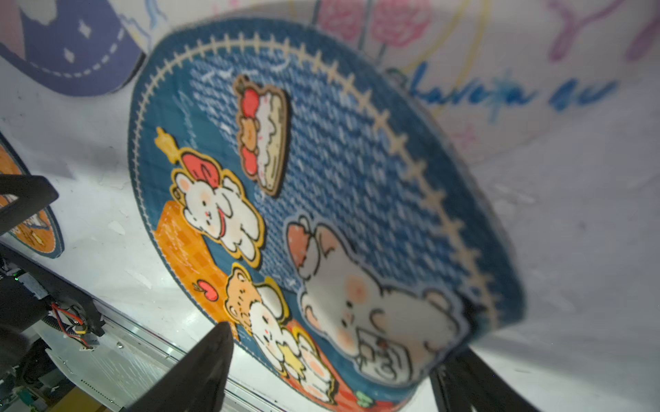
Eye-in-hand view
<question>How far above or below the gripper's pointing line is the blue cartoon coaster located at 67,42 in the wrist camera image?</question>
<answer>In the end effector frame, the vertical misalignment between the approach axis and the blue cartoon coaster located at 67,42 is 10.1 cm up.</answer>
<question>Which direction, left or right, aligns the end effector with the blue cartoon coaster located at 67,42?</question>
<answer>The blue cartoon coaster located at 67,42 is positioned to the gripper's left.</answer>
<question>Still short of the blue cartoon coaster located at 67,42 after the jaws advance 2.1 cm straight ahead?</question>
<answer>Yes</answer>
